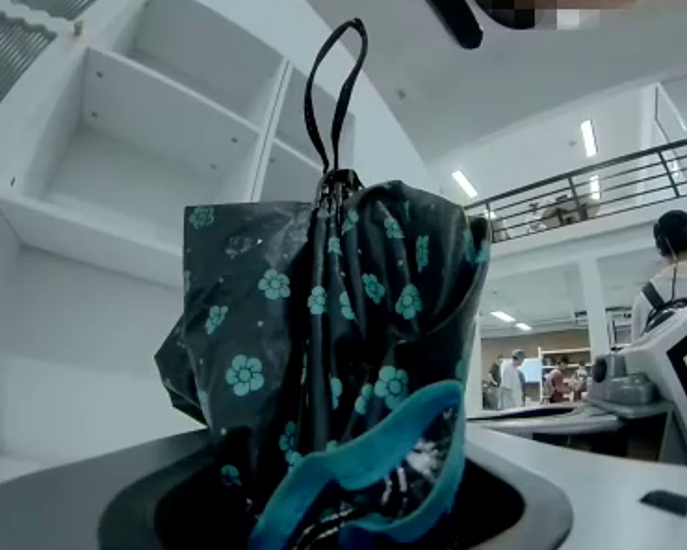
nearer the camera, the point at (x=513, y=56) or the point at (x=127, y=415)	the point at (x=127, y=415)
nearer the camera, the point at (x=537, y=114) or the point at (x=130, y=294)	the point at (x=130, y=294)
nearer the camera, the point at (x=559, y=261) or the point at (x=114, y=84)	the point at (x=114, y=84)
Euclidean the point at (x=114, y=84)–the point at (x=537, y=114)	4912 millimetres
